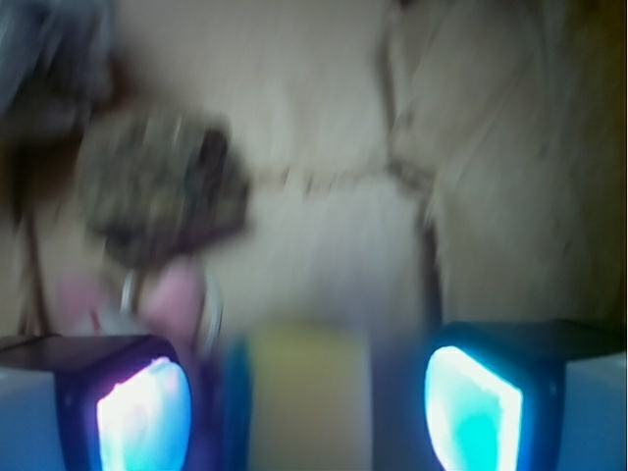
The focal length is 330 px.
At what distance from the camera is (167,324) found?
7.6 centimetres

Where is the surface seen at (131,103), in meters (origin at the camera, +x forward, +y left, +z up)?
(0.078, 0.042, 0.034)

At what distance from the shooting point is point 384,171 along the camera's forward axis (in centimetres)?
8.3

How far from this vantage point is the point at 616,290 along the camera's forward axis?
0.283ft

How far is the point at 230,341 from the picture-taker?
0.08 meters

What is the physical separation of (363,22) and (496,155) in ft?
0.17

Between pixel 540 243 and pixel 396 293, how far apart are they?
0.04 meters

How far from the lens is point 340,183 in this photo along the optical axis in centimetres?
8.2

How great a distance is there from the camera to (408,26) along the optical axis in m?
0.09

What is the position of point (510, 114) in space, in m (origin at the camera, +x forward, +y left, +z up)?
(0.088, -0.061, 0.036)

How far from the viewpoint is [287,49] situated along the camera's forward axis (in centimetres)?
8.2

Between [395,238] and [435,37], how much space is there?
5.8cm

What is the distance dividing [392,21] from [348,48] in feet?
0.05

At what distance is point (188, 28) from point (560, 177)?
0.11 m

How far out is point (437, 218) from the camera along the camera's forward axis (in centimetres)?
8.4

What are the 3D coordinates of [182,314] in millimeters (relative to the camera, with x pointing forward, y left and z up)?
(76, 28, -18)

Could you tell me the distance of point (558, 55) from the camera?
87mm

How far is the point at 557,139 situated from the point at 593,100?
0.02m
